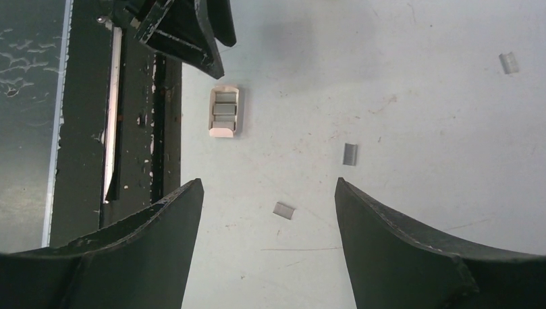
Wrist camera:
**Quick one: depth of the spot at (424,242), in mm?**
74

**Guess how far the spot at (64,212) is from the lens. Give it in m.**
0.341

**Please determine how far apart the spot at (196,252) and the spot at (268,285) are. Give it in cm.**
9.0

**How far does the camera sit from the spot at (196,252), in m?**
0.333

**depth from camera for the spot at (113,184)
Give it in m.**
0.348

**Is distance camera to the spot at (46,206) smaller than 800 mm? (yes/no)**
Yes.

